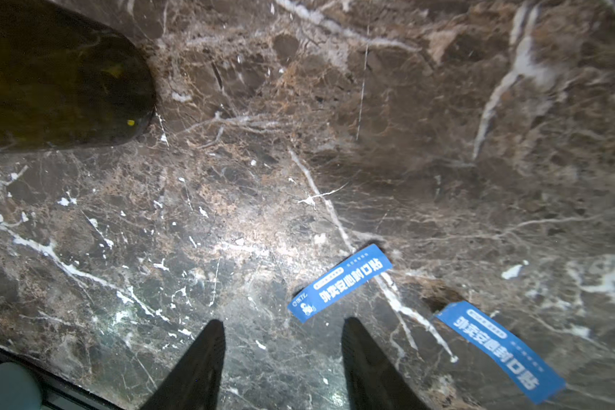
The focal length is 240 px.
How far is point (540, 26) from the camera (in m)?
0.116
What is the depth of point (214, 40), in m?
0.157
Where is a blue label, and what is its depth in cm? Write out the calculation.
Position in the image: (519, 362)
Edge pixels: (493, 359), (514, 335)
Span in pixels = sqrt((514 - 493)^2 + (359 - 335)^2) = 32 px
Physical span ≈ 1.9 cm
Depth = focal length * physical span / span in pixels = 240 * 1.9 / 32 = 14.2 cm
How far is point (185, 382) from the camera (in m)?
0.063
